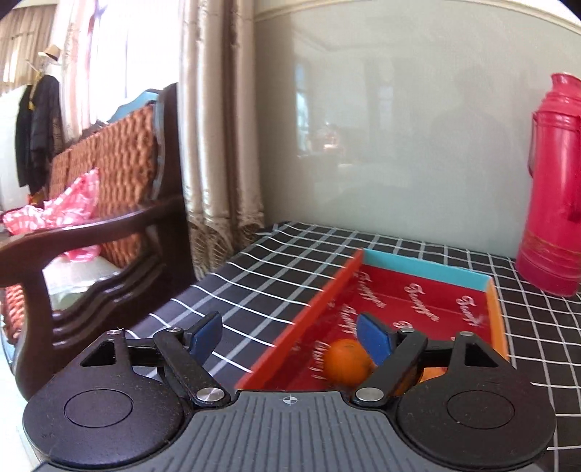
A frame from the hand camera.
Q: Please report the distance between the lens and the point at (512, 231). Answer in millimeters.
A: 396 mm.
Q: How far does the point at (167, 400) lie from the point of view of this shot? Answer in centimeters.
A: 5.5 cm.
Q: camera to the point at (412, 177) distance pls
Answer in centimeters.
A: 47.5 cm.
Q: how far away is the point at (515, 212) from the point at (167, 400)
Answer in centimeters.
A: 57.9 cm.
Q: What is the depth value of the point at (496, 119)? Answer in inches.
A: 13.6 in.
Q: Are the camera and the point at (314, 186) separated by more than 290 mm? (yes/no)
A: Yes.
